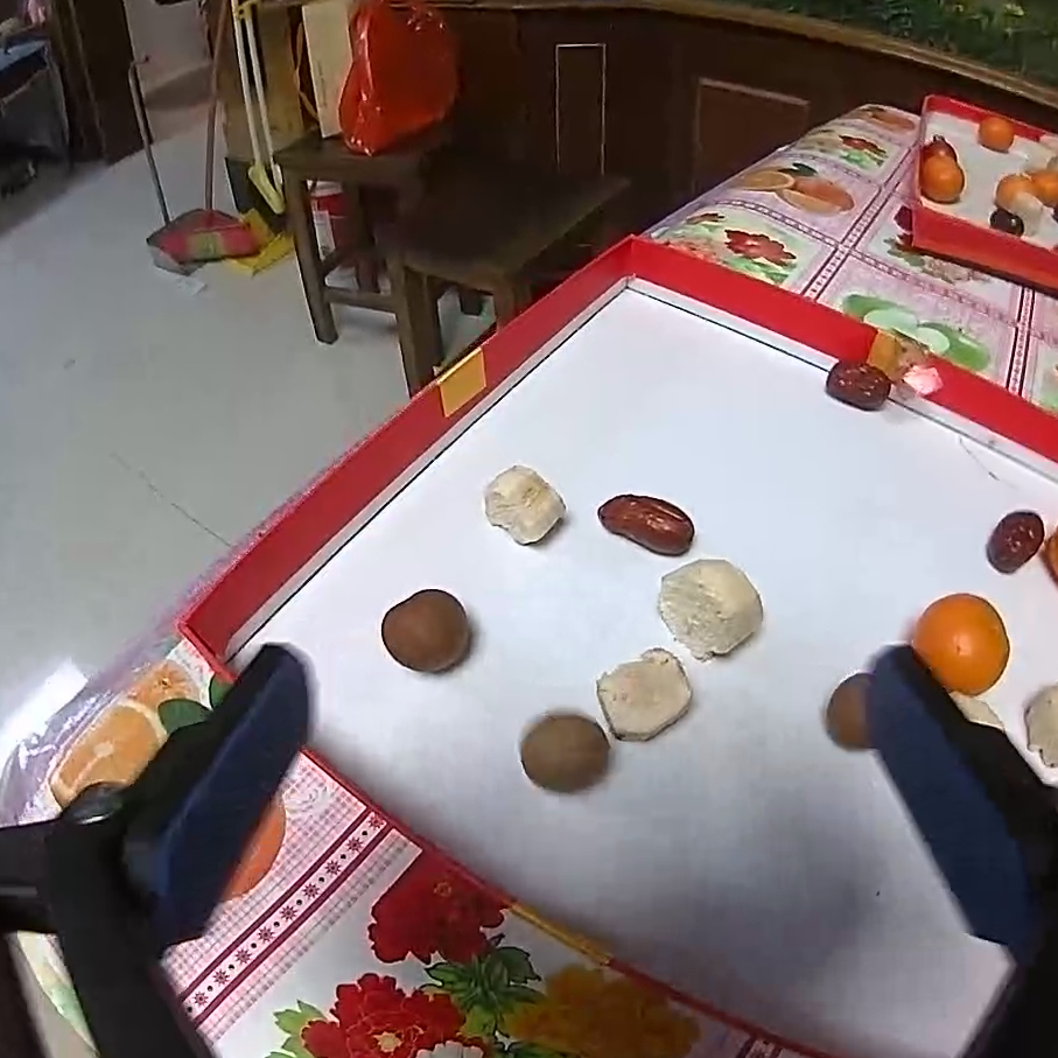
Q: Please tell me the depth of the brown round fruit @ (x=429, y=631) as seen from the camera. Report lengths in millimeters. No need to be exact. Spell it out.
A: one hundred ninety-one millimetres
